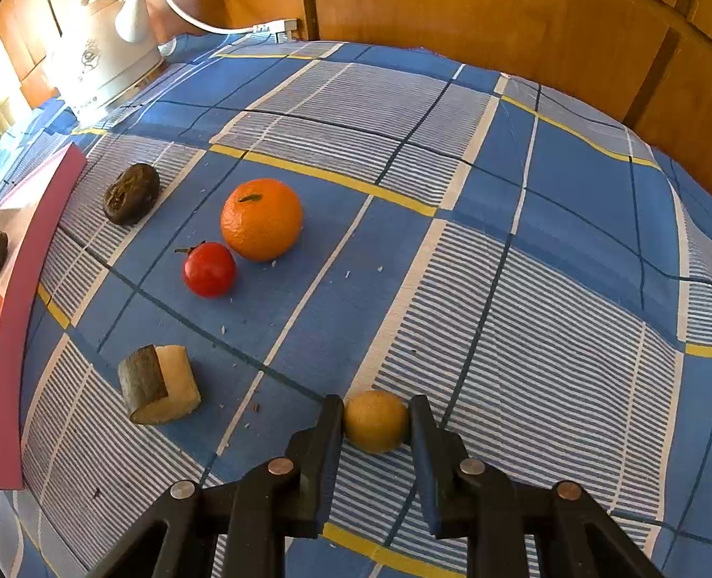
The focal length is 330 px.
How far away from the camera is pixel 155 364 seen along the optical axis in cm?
10.5

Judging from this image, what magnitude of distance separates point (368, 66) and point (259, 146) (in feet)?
0.460

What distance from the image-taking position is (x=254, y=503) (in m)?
0.059

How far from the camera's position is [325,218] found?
168mm

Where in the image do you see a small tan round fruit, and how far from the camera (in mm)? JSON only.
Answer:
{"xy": [375, 420], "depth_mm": 102}

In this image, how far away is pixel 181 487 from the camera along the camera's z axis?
61mm

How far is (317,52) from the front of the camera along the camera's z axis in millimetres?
275

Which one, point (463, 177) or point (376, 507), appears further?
point (463, 177)

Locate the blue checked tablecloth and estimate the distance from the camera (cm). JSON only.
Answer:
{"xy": [567, 277], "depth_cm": 14.5}

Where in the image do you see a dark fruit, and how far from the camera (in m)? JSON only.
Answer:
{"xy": [132, 201], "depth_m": 0.165}

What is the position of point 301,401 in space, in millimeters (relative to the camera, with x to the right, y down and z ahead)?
(-23, 45, 125)

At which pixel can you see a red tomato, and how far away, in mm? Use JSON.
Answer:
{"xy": [209, 269], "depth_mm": 137}

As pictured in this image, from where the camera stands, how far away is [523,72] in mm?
256

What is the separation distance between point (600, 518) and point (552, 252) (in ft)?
0.457

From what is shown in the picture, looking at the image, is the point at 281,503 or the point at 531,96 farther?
the point at 531,96

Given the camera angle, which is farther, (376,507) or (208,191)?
(208,191)

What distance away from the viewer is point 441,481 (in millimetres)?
68

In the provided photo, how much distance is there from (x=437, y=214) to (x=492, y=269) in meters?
0.042

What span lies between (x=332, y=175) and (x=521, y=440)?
16.8 centimetres

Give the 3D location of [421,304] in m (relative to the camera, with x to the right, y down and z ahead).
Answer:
(0.029, 0.007, 0.142)

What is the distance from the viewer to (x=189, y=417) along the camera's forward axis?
122 millimetres
